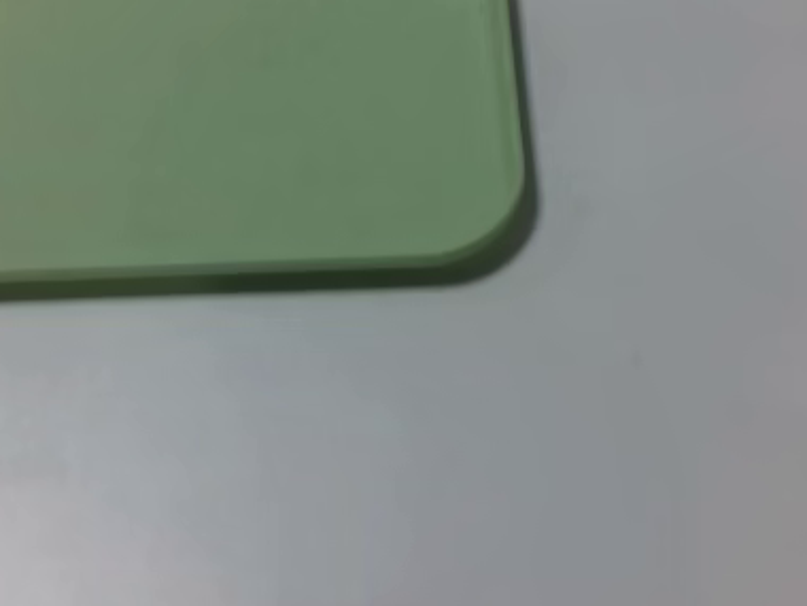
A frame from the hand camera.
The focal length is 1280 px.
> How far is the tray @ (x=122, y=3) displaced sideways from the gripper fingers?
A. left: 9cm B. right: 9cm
A
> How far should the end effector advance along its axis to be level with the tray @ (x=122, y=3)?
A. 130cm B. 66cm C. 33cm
C
